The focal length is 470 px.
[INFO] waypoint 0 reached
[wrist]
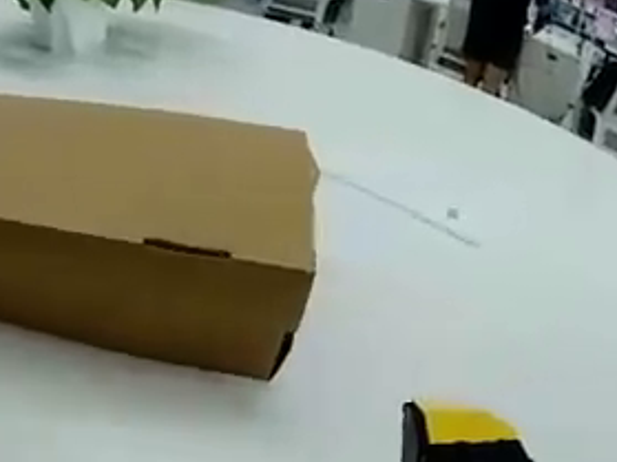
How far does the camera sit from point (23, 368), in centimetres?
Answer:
Close to 22.3 centimetres.
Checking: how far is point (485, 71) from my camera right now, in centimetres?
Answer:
I'd say 257.1 centimetres.
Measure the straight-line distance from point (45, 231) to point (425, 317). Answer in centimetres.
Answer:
They're about 26.7 centimetres apart.
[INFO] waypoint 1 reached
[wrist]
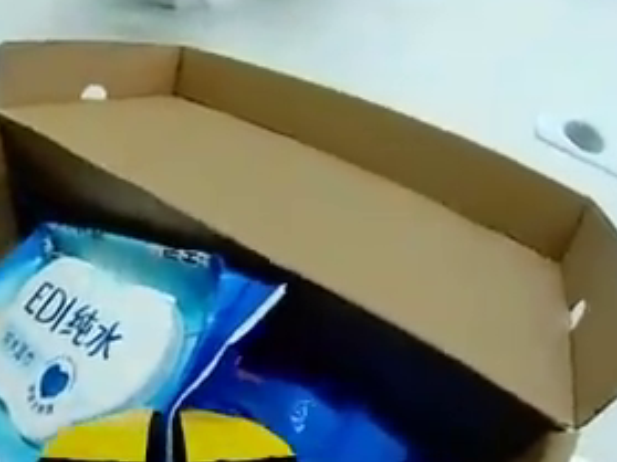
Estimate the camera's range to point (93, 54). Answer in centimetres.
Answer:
Its depth is about 25.7 centimetres.
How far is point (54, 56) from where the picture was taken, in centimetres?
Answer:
Approximately 23.0 centimetres.
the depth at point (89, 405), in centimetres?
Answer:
About 13.3 centimetres.
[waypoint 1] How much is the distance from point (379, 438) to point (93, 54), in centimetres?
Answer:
Looks like 26.6 centimetres.
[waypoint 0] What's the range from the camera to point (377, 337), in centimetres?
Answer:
It's about 31.5 centimetres away.
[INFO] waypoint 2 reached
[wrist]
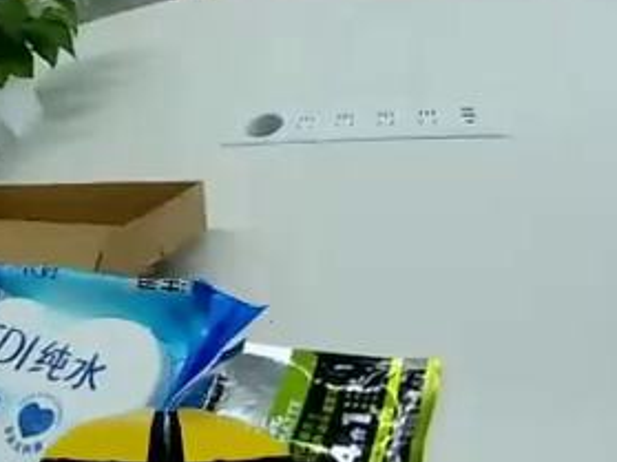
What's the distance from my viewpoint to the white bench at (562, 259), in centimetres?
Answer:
Roughly 29.8 centimetres from the viewpoint.
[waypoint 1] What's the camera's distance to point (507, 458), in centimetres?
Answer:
Around 12.4 centimetres.
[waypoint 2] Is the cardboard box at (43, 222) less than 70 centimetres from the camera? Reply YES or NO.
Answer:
YES
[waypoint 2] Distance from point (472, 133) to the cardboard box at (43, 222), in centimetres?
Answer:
Estimated: 42.7 centimetres.
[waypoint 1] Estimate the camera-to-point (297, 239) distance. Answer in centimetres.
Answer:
Maybe 15.9 centimetres.
